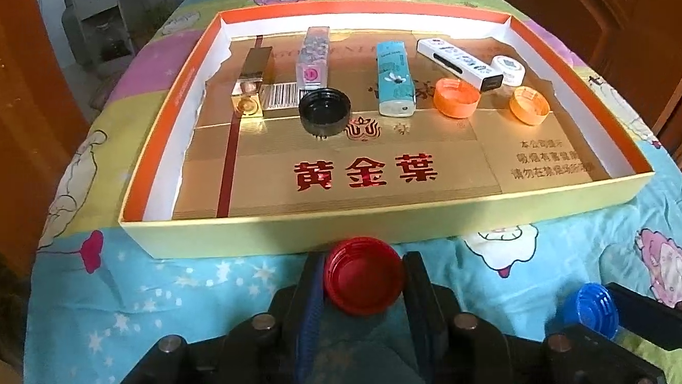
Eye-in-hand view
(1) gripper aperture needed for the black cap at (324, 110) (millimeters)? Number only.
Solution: 30
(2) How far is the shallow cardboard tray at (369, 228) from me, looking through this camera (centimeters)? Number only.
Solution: 12.4
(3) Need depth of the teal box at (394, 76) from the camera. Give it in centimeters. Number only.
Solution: 19.9
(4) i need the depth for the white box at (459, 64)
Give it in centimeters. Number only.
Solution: 22.0
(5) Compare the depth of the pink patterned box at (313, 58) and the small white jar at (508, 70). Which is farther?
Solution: small white jar
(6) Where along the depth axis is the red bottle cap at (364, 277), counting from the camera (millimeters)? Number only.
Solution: 119
